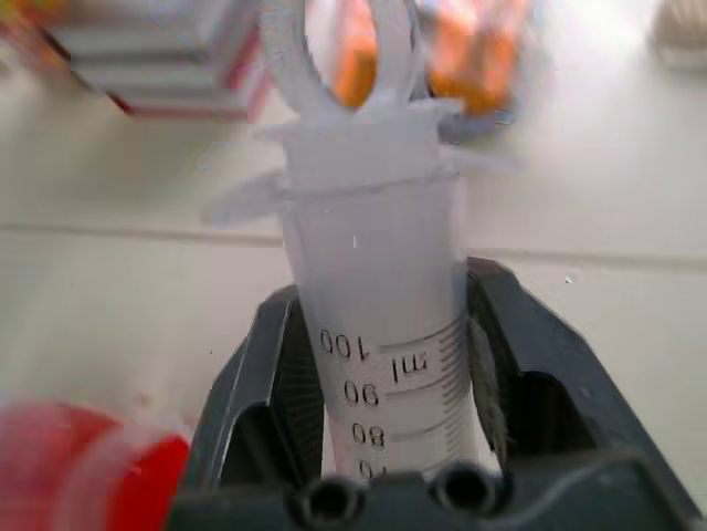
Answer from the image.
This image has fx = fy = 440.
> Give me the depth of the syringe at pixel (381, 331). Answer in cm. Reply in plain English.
In this image, the depth of the syringe at pixel (381, 331) is roughly 7.3 cm.
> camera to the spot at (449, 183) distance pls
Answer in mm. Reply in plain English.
From the lens, the spot at (449, 183) is about 73 mm away.
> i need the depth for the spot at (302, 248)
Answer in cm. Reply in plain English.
Looking through the camera, the spot at (302, 248) is about 7.4 cm away.
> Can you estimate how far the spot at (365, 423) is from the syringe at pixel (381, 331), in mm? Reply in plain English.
The actual distance between the syringe at pixel (381, 331) and the spot at (365, 423) is close to 20 mm.
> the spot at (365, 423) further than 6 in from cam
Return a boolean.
False
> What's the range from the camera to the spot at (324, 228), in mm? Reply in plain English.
Along the camera's viewing axis, the spot at (324, 228) is 71 mm out.
